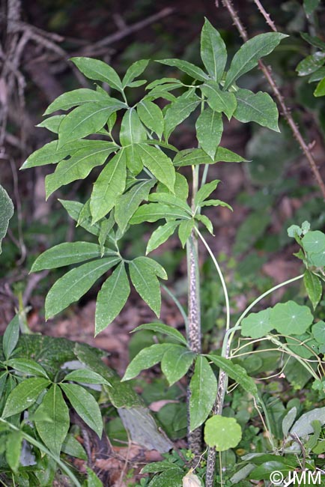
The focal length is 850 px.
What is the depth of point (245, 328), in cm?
129.5
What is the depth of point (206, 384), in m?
1.240
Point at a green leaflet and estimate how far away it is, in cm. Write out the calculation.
Pixel: (67, 255)
Edges: (31, 266), (113, 252)
Size in pixels = √((113 − 31)² + (266 − 252)²) = 83 px
True size ≈ 13.7 cm
Depth = focal length × true size ÷ size in pixels = 850 × 13.7 ÷ 83 = 140.3 cm
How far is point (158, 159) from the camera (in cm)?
129.2
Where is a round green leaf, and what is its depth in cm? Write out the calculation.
Pixel: (290, 318)
Edges: (269, 315), (312, 320)
Size in pixels = √((312 − 269)² + (320 − 315)²) = 43 px
True size ≈ 6.6 cm
Depth = focal length × true size ÷ size in pixels = 850 × 6.6 ÷ 43 = 130.5 cm
